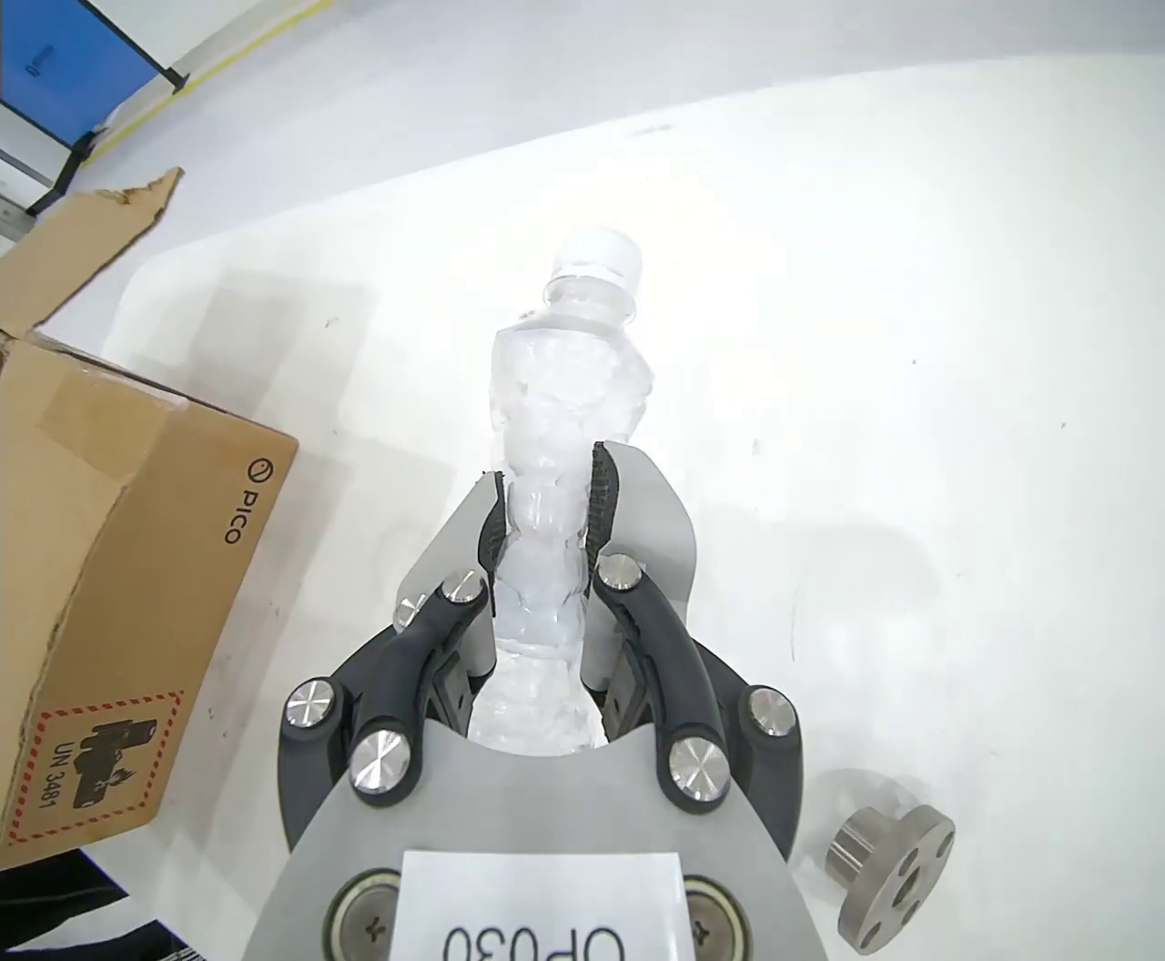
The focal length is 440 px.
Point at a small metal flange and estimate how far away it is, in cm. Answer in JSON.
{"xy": [890, 863], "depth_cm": 12.8}
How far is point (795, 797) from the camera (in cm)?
6.2
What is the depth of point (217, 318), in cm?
41.3
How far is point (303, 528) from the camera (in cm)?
31.1
